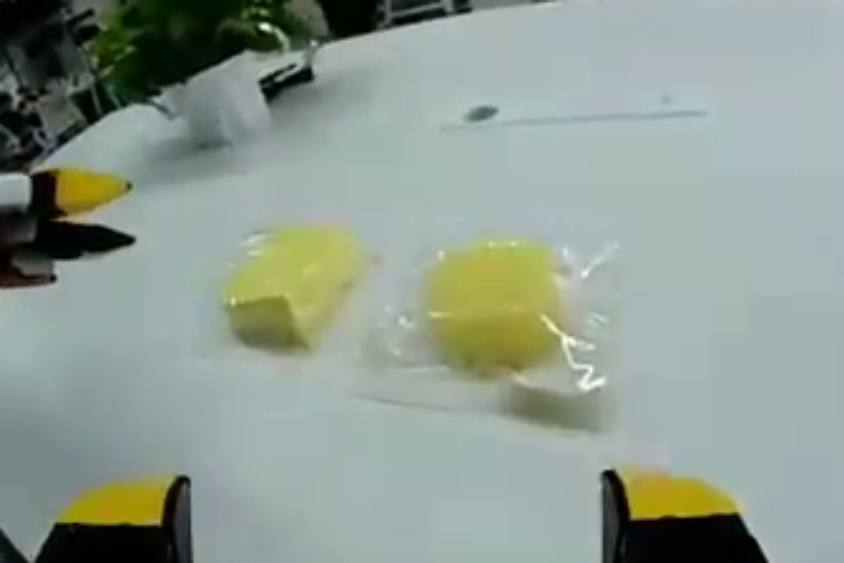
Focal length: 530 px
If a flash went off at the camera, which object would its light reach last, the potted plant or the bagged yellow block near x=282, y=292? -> The potted plant.
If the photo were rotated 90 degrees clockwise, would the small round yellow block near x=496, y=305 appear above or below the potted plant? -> Below.
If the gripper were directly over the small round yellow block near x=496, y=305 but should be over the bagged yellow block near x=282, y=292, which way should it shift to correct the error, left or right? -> Left.
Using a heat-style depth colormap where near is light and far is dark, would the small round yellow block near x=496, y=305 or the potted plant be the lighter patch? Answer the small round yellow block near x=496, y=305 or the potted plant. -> The small round yellow block.
